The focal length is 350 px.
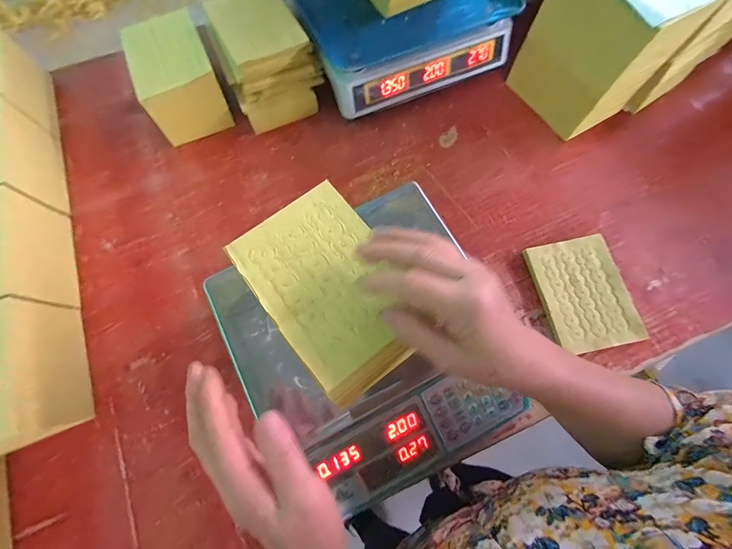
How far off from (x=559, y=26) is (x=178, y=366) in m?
0.705

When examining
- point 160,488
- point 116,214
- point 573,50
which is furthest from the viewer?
point 116,214

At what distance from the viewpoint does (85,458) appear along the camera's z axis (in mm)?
447

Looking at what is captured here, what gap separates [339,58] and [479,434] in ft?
1.854

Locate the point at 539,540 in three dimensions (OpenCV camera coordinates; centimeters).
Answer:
(11.9, 18.3, 24.0)

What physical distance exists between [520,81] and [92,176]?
2.438 feet

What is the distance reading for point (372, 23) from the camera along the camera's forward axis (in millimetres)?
563

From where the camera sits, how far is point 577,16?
1.481 feet

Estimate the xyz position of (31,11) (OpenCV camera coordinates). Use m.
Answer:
(-1.768, -1.393, 1.851)

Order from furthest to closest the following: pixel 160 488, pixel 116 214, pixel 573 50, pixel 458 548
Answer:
1. pixel 116 214
2. pixel 573 50
3. pixel 160 488
4. pixel 458 548

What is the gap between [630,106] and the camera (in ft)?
1.950

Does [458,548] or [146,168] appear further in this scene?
[146,168]

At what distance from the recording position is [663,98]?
23.63 inches

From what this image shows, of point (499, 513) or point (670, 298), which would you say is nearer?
point (499, 513)

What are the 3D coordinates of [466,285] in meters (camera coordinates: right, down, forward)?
(0.069, 0.007, 0.241)

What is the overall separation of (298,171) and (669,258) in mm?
588

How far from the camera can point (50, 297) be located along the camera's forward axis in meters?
0.469

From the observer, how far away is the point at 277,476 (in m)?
0.225

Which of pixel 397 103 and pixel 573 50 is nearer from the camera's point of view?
pixel 573 50

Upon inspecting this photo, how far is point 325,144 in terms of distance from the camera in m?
0.599

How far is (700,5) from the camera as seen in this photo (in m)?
0.420

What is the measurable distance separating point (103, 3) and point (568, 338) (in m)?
2.681

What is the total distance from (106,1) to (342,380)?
2.626 m
